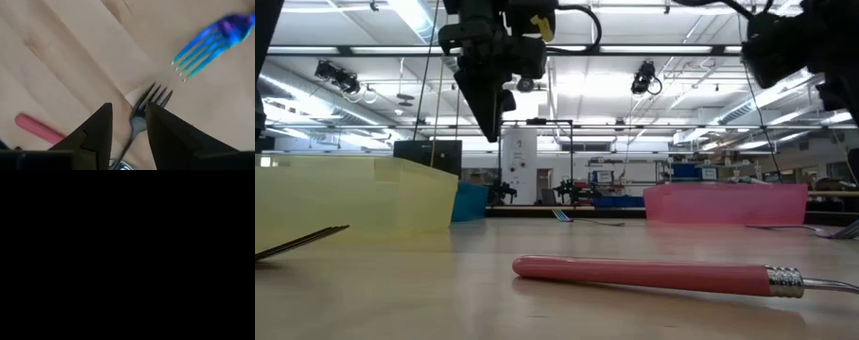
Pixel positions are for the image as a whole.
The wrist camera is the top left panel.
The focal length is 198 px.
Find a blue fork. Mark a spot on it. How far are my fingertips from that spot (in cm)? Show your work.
Where the fingertips would meet: pixel (131, 109), depth ≈ 10.9 cm
Blue fork: pixel (223, 33), depth ≈ 15.4 cm
Ahead = object depth − fingertip depth = 15.4 − 10.9 = 4.5 cm
Right of the fingertips ≈ 7.7 cm
Down from the fingertips ≈ -5.2 cm
Straight-line distance = √(ahead² + right² + down²) = √(4.5² + 7.7² + (-5.2)²) = 10.3 cm
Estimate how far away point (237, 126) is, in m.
0.18
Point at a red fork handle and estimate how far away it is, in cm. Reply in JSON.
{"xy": [38, 129], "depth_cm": 24.5}
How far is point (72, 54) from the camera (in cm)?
19.6
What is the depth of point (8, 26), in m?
0.20
